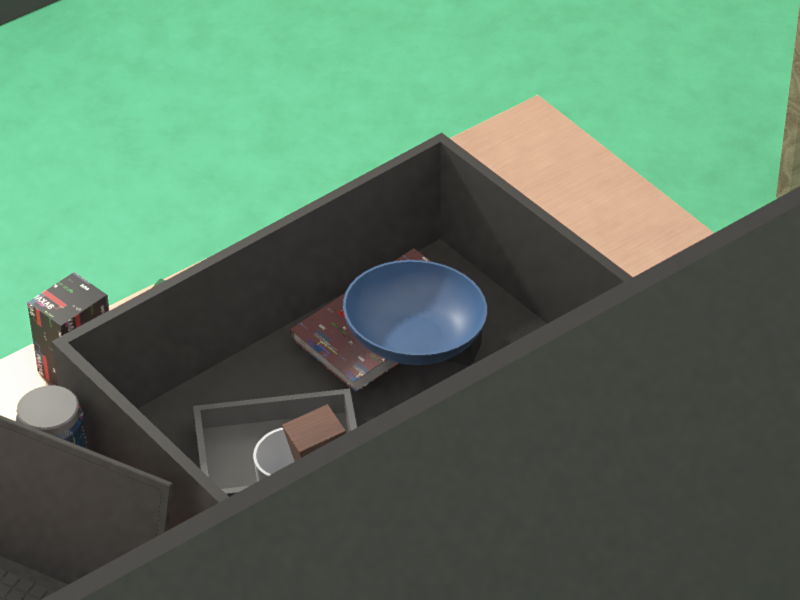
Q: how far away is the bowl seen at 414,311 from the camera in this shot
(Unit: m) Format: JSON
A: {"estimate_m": 3.14}
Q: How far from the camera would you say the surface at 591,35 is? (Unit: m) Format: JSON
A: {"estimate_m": 4.79}
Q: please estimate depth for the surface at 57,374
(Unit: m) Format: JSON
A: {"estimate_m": 2.99}
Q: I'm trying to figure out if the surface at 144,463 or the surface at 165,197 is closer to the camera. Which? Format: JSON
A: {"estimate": "surface at 144,463"}
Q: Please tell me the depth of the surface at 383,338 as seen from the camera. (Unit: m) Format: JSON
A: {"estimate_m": 3.10}
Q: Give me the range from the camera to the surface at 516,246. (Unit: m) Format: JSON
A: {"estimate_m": 3.19}
